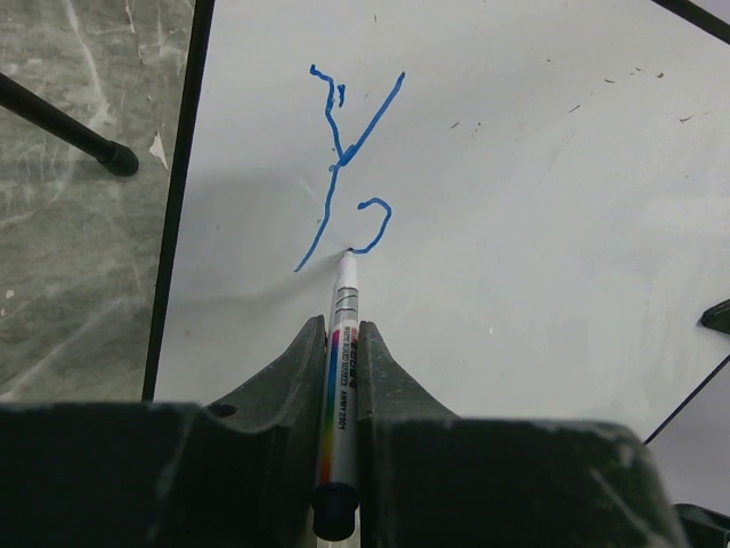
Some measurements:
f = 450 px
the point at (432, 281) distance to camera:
20 cm
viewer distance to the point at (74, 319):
25 cm
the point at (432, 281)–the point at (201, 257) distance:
10 cm
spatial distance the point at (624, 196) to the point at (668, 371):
19 cm
